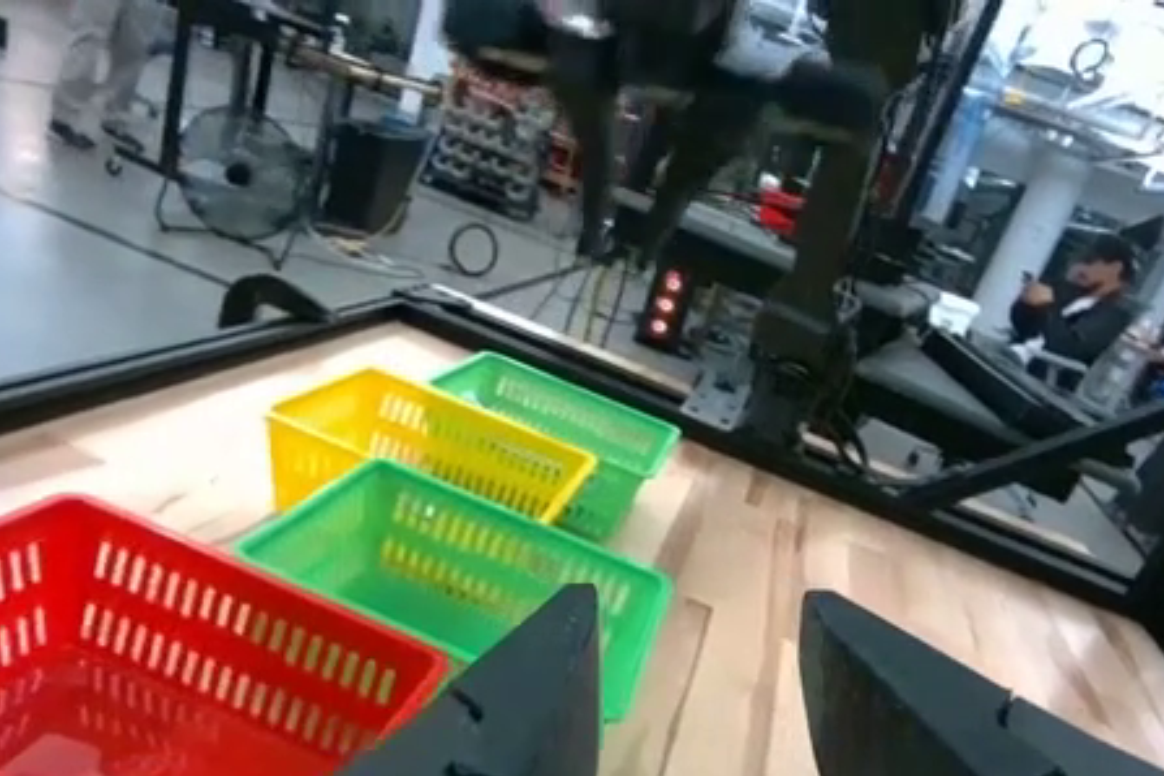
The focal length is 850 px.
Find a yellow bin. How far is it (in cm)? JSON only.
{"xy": [368, 417], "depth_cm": 55.3}
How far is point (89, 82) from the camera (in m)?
3.89
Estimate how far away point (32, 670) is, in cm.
33.6
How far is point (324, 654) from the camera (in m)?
0.34
